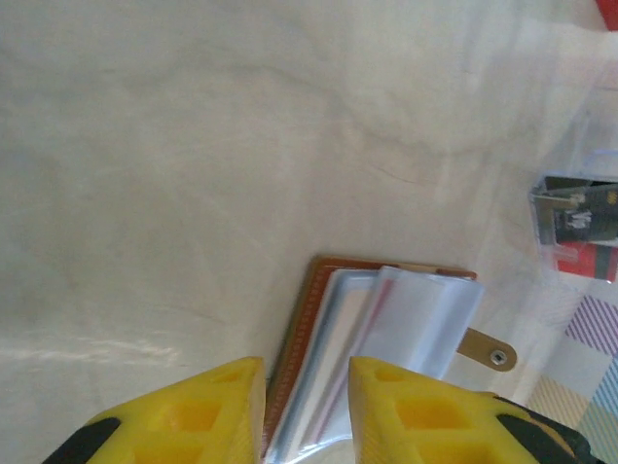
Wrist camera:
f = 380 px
Compare the depth of the spot at pixel column 75, row 53 and the spot at pixel column 552, row 134; which is closer to the camera?
=> the spot at pixel column 75, row 53
Compare the depth of the spot at pixel column 545, row 373 and the spot at pixel column 26, row 246; which is closer to the camera?
=> the spot at pixel column 26, row 246
Compare the depth of the spot at pixel column 196, row 391 and the spot at pixel column 322, row 44; which is closer to the camera?
=> the spot at pixel column 196, row 391
So how far away from us is the spot at pixel column 558, row 383 in this picture?
=> Around 72.2 cm.
